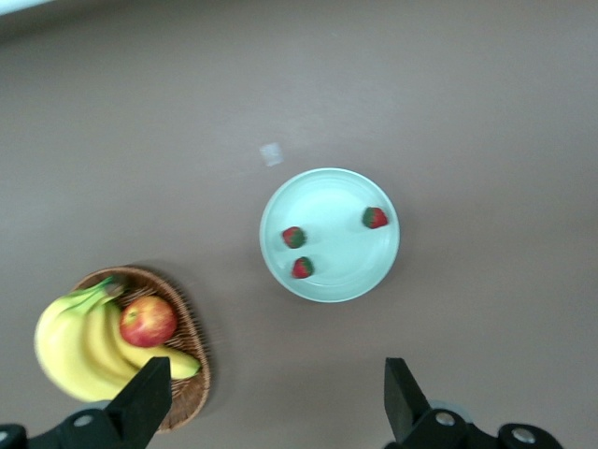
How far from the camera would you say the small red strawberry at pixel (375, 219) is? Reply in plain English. 51.1 centimeters.
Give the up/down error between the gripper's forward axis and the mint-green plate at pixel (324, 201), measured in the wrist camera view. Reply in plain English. A correction of 6.9 centimeters up.
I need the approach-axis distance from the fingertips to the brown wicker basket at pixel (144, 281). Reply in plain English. 37.6 centimeters more.
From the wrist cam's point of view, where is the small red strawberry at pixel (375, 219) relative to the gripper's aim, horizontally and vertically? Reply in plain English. About 11.3 centimeters to the right and 4.5 centimeters up.
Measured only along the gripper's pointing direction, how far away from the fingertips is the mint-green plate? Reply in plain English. Still 37.7 centimeters.
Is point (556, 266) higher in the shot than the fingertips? Yes.
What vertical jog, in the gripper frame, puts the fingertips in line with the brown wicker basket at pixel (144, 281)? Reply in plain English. The up/down offset of the brown wicker basket at pixel (144, 281) from the tool axis, in the gripper's frame, is 5.0 centimeters down.
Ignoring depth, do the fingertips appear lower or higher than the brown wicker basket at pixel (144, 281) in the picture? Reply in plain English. The fingertips are lower in the picture.
